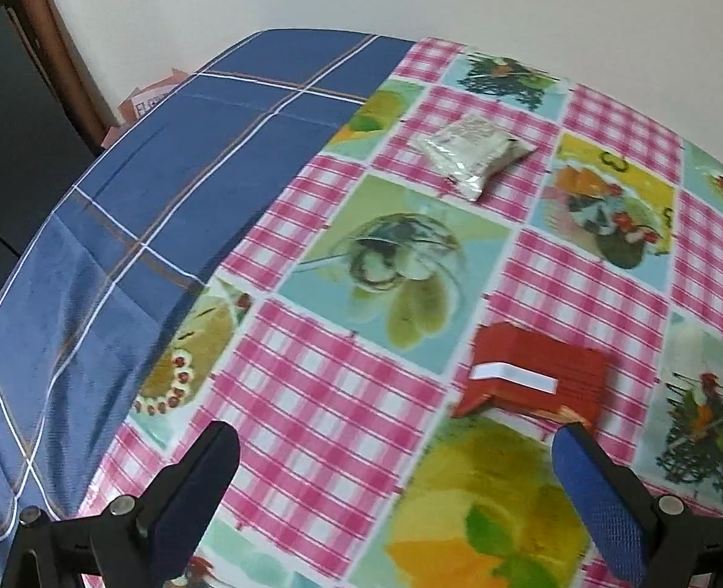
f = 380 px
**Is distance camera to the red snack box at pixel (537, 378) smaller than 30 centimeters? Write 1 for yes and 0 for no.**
1

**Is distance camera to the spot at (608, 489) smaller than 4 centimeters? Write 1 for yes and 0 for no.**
0

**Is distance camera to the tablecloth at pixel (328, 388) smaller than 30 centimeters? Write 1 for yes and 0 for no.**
1

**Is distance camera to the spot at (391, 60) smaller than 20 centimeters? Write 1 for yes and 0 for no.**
0

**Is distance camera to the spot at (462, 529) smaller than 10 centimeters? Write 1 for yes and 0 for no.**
0

